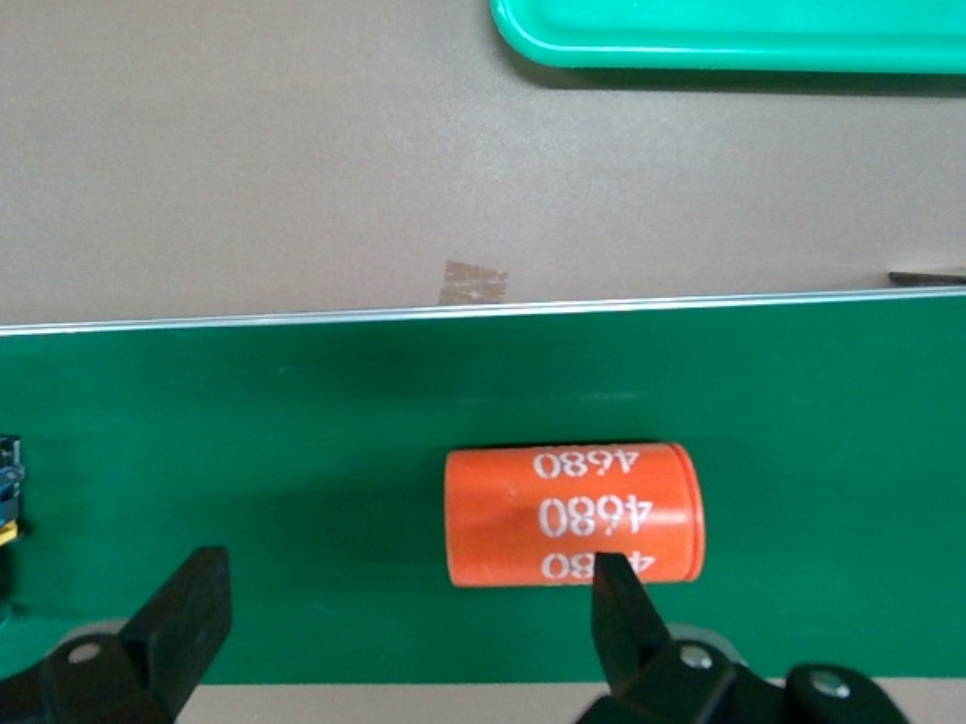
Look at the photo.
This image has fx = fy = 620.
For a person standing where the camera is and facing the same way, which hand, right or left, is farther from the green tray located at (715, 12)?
left
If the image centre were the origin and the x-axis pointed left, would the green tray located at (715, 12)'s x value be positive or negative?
negative
